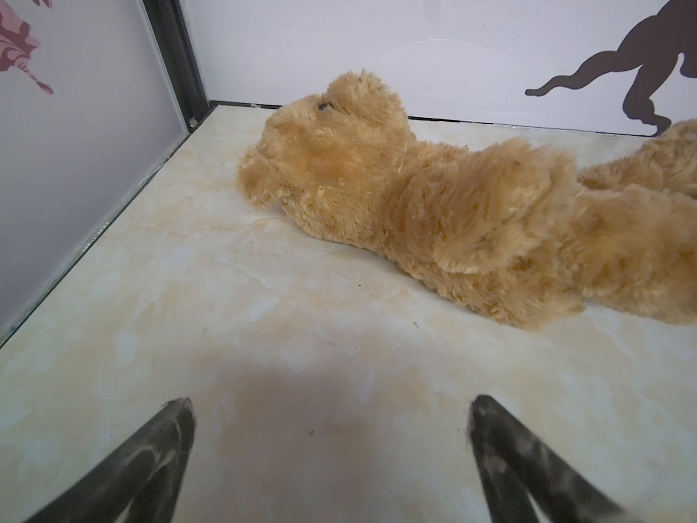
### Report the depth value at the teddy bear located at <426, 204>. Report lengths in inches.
It's about 6.2 in away.

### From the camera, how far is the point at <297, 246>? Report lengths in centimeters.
About 23.7 cm.

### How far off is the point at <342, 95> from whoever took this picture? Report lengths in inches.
Roughly 7.5 in.

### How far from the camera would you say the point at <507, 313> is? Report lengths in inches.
Roughly 7.3 in from the viewpoint.

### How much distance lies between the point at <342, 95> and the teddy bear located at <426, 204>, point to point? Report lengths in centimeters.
Best guess: 9.3 cm.

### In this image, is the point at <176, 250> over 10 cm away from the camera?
yep

